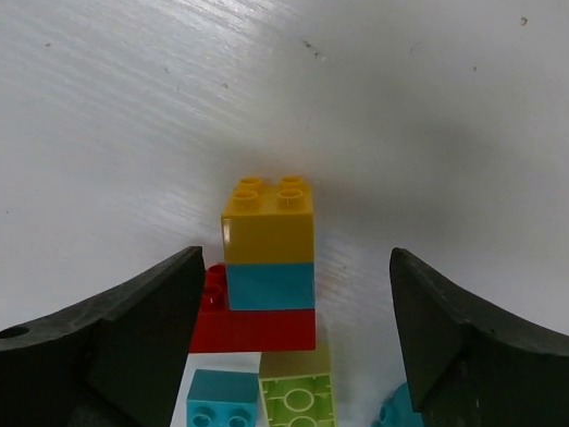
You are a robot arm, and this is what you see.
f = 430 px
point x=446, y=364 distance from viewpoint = 8.5 centimeters
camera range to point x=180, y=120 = 16.3 centimeters
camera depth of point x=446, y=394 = 8.6 centimeters
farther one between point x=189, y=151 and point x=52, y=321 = point x=189, y=151
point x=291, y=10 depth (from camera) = 14.7 centimeters
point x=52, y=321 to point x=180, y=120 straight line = 9.6 centimeters
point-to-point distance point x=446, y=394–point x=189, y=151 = 12.4 centimeters
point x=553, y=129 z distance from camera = 15.9 centimeters
